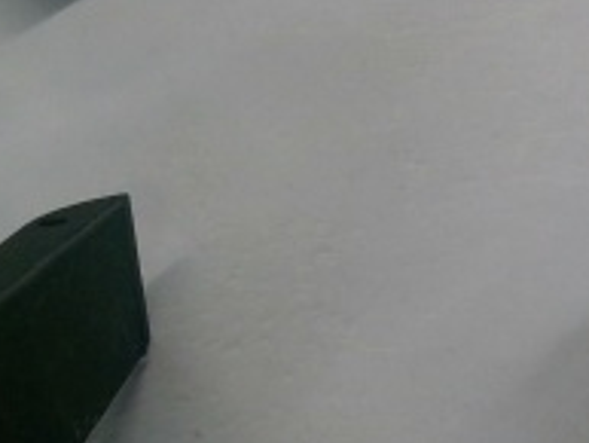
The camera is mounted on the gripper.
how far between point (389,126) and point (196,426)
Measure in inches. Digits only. 2.2
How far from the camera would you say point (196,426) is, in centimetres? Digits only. 9.4
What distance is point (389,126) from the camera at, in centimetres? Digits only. 11.1
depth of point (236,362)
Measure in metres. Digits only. 0.097
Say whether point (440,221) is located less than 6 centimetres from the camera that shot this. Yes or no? no
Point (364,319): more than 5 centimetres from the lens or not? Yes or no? yes
